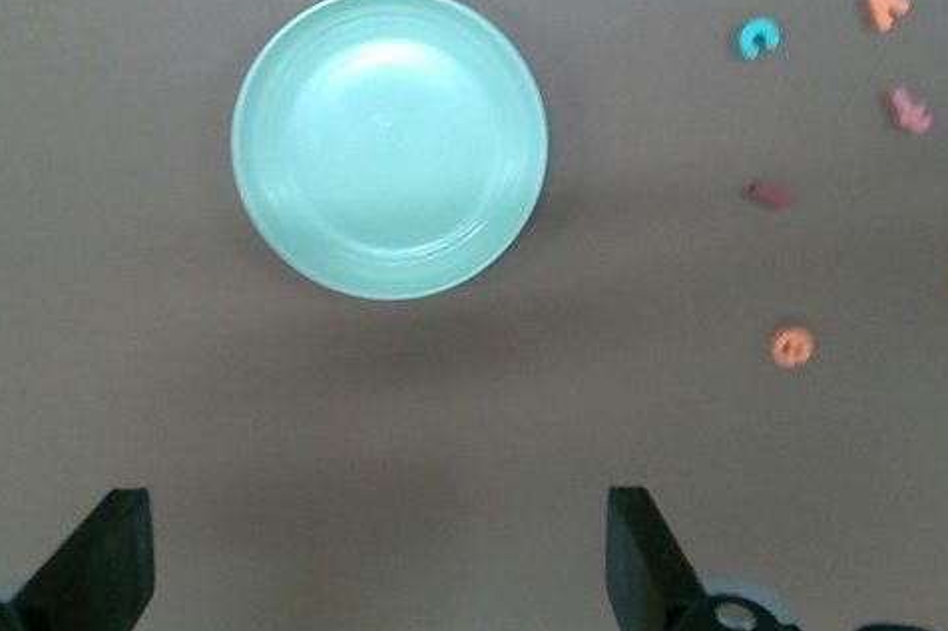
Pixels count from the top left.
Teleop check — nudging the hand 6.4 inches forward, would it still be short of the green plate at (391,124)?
Yes.
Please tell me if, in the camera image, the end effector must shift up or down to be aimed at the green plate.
Up.
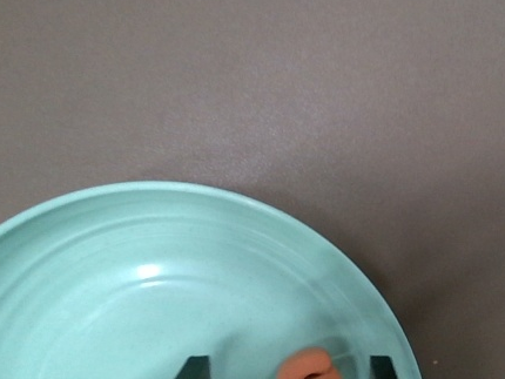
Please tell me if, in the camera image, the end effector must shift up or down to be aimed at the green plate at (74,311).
Up.
